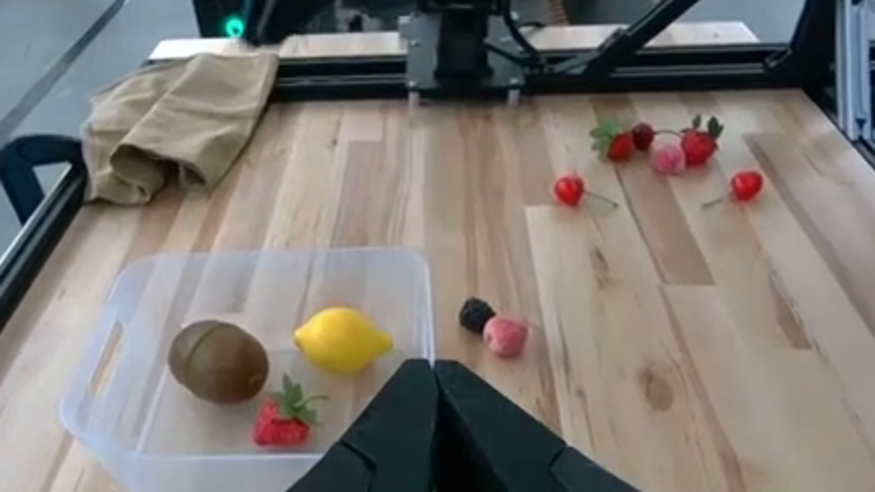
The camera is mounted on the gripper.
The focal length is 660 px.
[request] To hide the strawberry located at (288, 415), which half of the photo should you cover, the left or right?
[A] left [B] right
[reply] A
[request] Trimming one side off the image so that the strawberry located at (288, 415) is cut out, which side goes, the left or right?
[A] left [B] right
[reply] A
